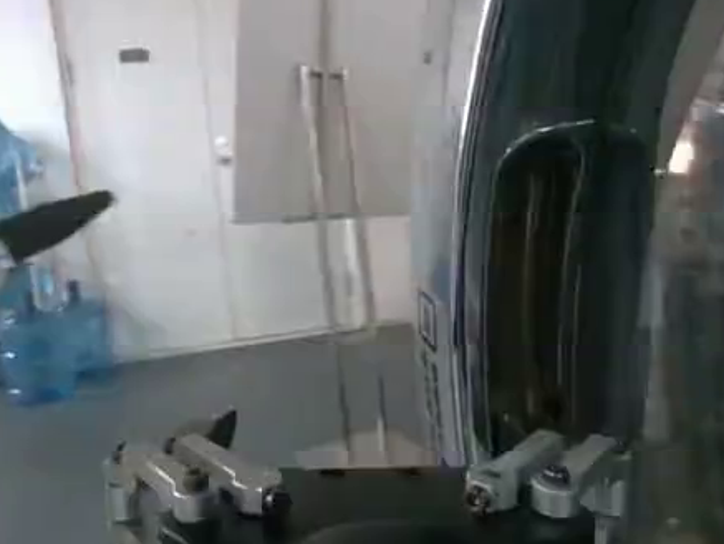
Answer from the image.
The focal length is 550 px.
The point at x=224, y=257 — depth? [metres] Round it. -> The depth is 3.2 m.
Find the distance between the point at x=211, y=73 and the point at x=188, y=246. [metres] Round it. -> Estimated: 1.0 m.
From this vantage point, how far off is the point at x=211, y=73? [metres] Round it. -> Roughly 3.1 m.
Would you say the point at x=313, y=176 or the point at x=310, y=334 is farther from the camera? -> Looks like the point at x=310, y=334.
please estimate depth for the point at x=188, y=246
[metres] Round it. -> Somewhere near 3.2 m.
